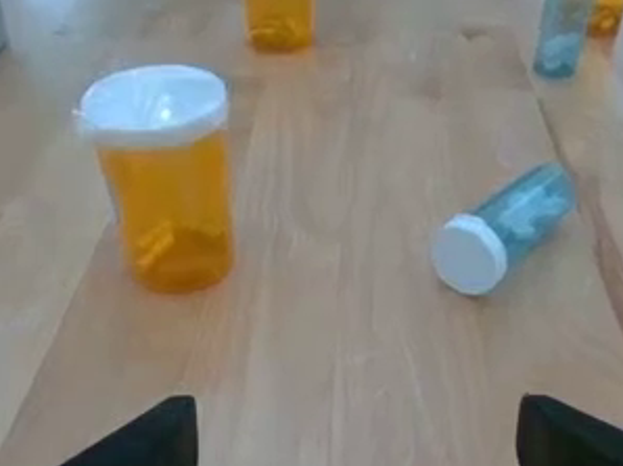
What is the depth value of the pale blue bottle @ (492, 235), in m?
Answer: 0.22 meters
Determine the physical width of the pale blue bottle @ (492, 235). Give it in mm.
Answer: 24 millimeters
